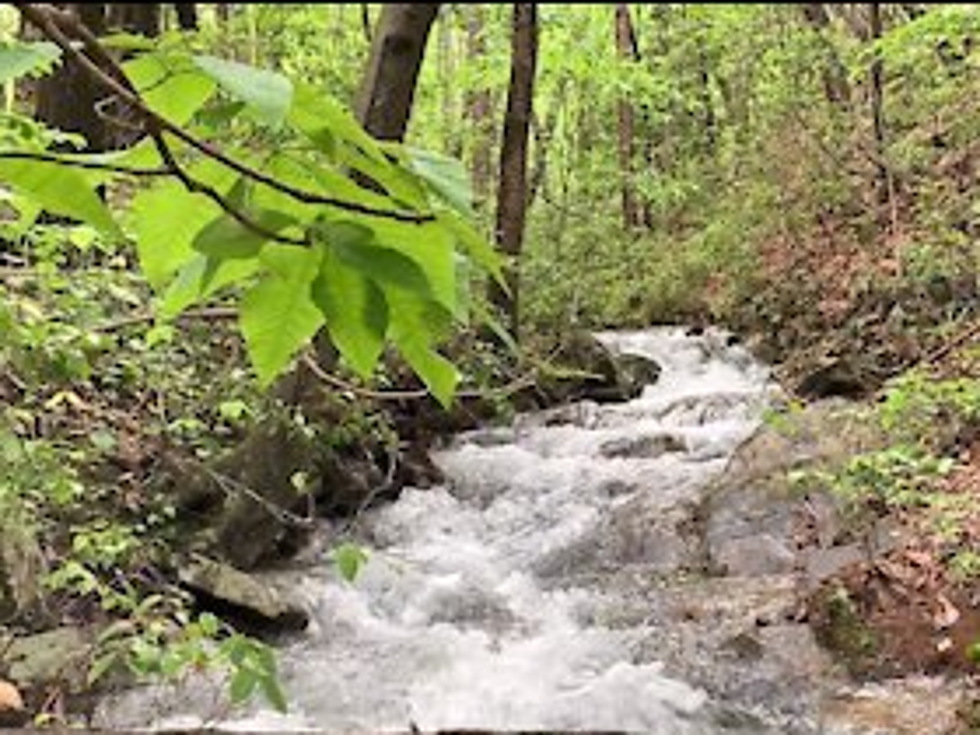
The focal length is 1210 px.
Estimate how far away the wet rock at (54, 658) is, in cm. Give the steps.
Endpoints: (4, 659), (91, 659)
Actual size ~ 38.8 cm
Size in the image = 91 - 4 = 87 px
Distance from the camera = focal length * actual size / size in the image = 1210 * 38.8 / 87 = 539.6 cm
